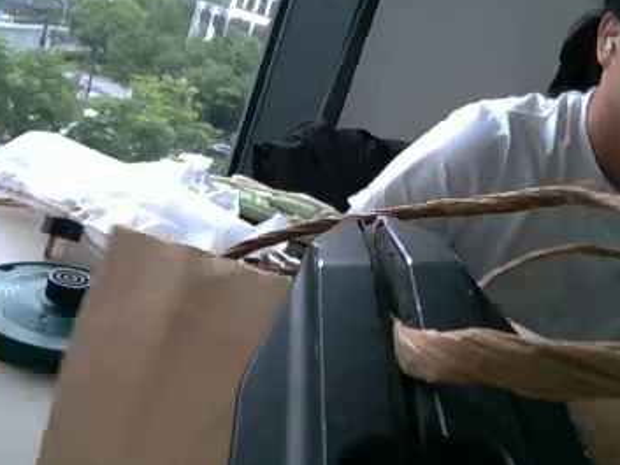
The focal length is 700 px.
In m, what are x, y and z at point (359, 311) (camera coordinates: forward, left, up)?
(0.070, -0.005, -0.008)

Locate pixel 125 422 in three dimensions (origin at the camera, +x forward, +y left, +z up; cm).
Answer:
(11.6, 3.1, -3.2)

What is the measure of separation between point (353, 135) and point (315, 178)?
111mm

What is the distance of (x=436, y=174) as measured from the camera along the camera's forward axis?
0.843 meters

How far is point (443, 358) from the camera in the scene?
0.061 metres

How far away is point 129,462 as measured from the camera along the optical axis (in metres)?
0.115

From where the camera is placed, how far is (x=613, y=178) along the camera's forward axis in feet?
2.772

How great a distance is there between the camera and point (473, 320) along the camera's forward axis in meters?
0.068

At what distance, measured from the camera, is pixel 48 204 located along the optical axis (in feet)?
1.717

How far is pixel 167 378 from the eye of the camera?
113 millimetres

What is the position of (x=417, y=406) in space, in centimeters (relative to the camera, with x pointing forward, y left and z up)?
(6.2, -0.9, -1.5)

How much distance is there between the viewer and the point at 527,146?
0.855m

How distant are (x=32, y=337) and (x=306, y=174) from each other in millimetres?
589

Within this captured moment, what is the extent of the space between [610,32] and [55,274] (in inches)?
26.34

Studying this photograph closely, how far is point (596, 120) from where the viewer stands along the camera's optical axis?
828mm
